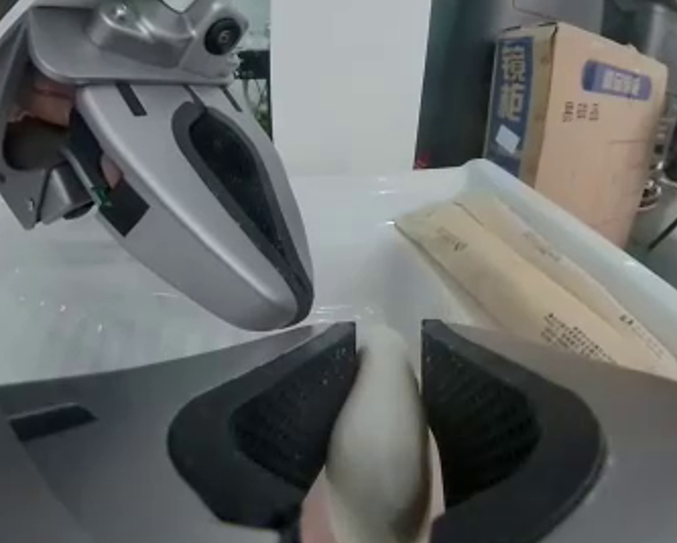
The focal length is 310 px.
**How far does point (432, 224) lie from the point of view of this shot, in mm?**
Close to 203 mm.

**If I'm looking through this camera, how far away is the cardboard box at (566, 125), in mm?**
Around 463 mm.

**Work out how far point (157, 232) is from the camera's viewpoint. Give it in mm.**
Looks like 90 mm.

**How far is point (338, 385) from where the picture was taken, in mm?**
The depth is 106 mm.

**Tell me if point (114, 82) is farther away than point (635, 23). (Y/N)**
N

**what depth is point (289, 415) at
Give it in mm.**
Looks like 81 mm.

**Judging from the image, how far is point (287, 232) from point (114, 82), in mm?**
About 84 mm, straight-line.

